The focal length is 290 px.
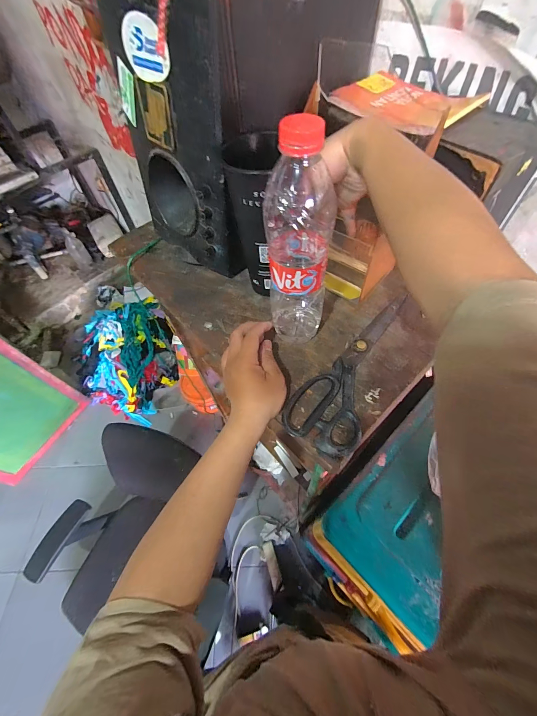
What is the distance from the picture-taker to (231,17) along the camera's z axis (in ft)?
0.84

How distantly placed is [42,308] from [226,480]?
1.98 metres

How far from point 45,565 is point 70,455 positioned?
2.108 feet

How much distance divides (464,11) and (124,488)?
1.25m

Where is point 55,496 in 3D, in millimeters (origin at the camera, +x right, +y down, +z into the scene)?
(-931, 603, 1279)

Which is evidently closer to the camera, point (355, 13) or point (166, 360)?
point (355, 13)

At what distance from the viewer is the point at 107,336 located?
4.995ft

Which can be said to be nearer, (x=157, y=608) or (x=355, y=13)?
(x=157, y=608)

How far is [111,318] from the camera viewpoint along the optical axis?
153.0cm

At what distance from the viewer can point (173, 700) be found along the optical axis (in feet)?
0.64

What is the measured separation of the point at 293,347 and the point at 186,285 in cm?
20.6

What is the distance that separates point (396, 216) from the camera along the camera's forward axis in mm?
238

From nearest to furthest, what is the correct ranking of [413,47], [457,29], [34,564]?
1. [457,29]
2. [413,47]
3. [34,564]

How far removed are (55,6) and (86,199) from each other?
1.29 metres

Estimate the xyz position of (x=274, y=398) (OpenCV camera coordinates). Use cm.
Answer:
(0.6, 4.3, 31.6)

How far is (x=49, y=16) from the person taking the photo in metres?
1.04

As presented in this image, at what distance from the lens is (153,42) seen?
0.29 m

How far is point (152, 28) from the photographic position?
0.909 ft

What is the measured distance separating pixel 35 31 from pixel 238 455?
192.7 cm

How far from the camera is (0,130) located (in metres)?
1.14

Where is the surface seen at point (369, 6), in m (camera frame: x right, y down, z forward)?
(0.130, -0.454, 0.378)

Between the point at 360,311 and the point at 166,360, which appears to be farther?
the point at 166,360

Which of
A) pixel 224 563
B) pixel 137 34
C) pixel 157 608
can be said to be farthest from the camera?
pixel 224 563
